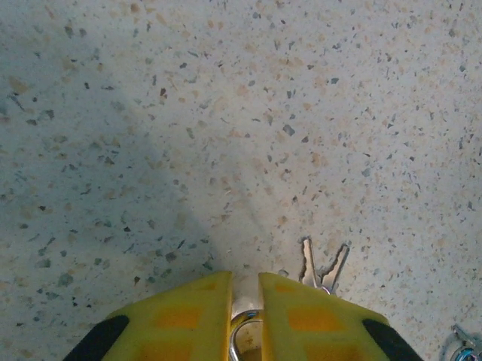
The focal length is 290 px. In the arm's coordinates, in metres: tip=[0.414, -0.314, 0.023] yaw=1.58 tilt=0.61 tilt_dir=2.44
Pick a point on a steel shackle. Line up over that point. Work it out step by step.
Steel shackle: pixel (239, 331)
Spot straight below the gripper: (235, 279)
Gap right in the picture ≈ 0.002 m
Gap up in the picture ≈ -0.019 m
Picture right, in the arm's axes = (cos(yaw), sin(yaw)) = (cos(1.58), sin(1.58)) = (-0.009, 1.000)
Picture up, in the arm's axes = (-sin(yaw), cos(yaw)) = (-1.000, -0.009)
Move = gap right × picture right + gap up × picture up = 0.002 × (-0.009, 1.000) + (-0.019) × (-1.000, -0.009) = (0.019, 0.002) m
Target = tip + move = (0.414, -0.314) + (0.019, 0.002) = (0.433, -0.312) m
Distance to move = √(0.019² + 0.002²) = 0.019 m
Lined up to begin with (within 0.02 m)? 0.019 < 0.02, so yes
